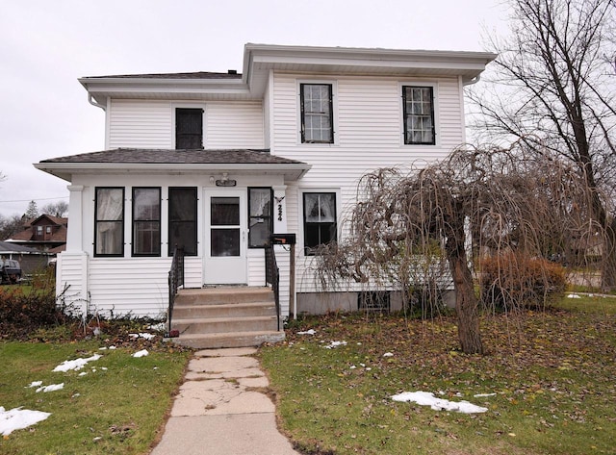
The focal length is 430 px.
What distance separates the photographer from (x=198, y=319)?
8078 mm

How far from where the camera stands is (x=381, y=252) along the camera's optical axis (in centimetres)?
587

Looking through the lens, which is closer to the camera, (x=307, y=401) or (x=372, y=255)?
(x=307, y=401)

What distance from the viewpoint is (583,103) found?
602 inches

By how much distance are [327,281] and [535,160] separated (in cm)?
597

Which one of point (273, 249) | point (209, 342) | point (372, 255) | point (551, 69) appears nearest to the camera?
point (372, 255)

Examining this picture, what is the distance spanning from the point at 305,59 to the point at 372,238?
6.47 meters

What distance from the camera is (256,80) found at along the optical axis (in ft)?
35.7

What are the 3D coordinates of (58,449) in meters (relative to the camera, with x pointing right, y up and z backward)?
(-2.11, -1.88, -3.60)

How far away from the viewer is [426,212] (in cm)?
515

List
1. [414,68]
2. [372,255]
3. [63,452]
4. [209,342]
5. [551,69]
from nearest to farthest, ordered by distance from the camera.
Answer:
[63,452], [372,255], [209,342], [414,68], [551,69]

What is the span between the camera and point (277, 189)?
9758 mm

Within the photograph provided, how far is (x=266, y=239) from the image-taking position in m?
9.86

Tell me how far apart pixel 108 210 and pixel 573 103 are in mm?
15577

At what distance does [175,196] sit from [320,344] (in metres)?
4.79

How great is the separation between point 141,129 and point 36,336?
5.82 meters

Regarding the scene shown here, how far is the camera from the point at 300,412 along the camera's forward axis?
14.5ft

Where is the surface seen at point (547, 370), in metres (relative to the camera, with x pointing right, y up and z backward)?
(3.25, -1.95, -5.79)

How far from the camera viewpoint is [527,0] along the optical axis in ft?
50.7

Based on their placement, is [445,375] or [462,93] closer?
[445,375]

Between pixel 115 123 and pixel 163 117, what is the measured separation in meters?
1.23

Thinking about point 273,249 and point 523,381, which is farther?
point 273,249

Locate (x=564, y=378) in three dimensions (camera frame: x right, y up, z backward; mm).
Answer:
(3283, -1934, -5445)
